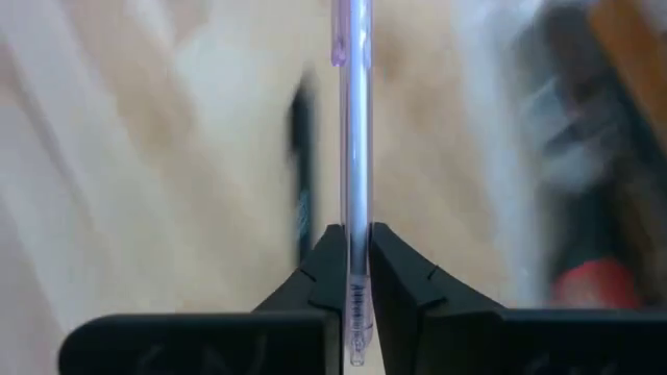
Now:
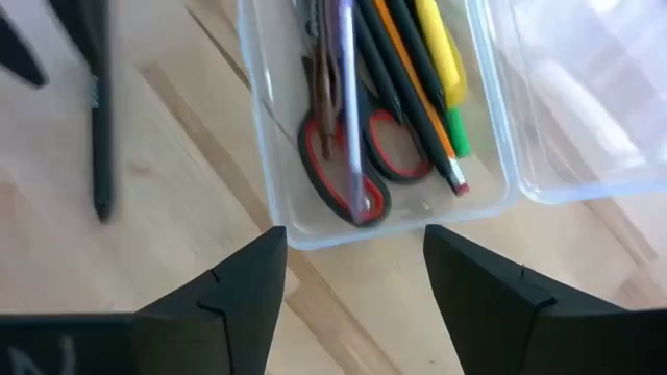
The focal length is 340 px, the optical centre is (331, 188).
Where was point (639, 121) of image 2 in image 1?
out of view
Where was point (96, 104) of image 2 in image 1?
[305, 220]
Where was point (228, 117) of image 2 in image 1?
[455, 239]
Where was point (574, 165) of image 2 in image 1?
out of view
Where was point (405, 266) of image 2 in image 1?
out of view
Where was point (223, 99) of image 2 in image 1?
[448, 216]
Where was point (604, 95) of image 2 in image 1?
out of view
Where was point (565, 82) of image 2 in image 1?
out of view
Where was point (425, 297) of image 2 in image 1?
out of view
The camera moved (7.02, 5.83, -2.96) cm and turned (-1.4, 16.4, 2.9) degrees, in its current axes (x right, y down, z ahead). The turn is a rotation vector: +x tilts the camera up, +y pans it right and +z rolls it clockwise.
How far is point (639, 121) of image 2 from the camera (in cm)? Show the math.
Same point in image 1: out of view, so can't triangulate
Depth: about 22.5 cm
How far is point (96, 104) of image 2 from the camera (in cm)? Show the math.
Same point in image 1: (305, 220)
Lens distortion: small
With the camera's turn undone = (305, 220) rotated by (1.4, -16.4, -2.9) degrees = (204, 217)
Shift in y = 217 - 104 = 113 px
Pixels from centre = 217 - 188 = 29 px
Depth = (focal length * move down - pixels from centre * move ahead) / shift = (340 * 5.83 - 29 * (-2.96)) / 113 = (1982.2 - (-85.84)) / 113 = 2068.04 / 113 = 18.3 cm
